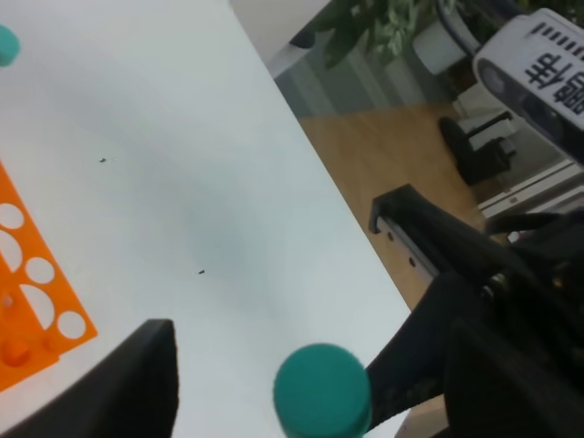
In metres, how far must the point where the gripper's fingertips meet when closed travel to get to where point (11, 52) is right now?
0.271

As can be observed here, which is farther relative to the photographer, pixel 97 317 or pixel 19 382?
pixel 97 317

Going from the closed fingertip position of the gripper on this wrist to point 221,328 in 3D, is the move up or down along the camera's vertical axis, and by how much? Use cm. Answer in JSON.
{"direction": "down", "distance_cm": 5.6}

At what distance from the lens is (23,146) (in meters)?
0.392

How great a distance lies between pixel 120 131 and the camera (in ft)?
1.544

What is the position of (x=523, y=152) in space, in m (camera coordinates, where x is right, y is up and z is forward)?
(1.596, 0.494, 3.940)

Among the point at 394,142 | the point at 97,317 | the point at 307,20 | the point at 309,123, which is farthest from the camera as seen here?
the point at 394,142

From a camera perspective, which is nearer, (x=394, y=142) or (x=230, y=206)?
(x=230, y=206)

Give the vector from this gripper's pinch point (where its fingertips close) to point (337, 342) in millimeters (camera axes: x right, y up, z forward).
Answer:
(37, -91, 434)

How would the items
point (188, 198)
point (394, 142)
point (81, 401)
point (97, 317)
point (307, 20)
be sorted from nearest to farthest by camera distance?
point (81, 401) → point (97, 317) → point (188, 198) → point (307, 20) → point (394, 142)

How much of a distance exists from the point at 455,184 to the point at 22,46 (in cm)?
341.0

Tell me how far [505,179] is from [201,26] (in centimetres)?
369.5

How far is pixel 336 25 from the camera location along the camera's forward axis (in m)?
1.415

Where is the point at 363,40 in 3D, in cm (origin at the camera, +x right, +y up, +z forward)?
(20.8, 57.3, 174.8)

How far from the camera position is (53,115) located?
1.393 feet

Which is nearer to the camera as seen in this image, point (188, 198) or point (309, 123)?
point (188, 198)

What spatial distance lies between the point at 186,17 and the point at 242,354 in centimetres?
40.2

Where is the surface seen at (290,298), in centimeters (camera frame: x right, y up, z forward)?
(-0.7, -7.4, 53.7)

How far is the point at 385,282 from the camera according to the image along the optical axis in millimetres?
701

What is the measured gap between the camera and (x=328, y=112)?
103.28 inches

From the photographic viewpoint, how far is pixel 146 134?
1.617 ft

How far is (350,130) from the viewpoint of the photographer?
2.730m

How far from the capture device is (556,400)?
3.63 inches

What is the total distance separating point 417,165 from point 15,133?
2974 mm

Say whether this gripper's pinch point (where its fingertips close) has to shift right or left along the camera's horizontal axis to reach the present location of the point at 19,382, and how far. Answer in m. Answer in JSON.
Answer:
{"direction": "left", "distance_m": 0.157}

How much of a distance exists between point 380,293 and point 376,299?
0.058ft

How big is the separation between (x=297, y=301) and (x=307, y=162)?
0.217m
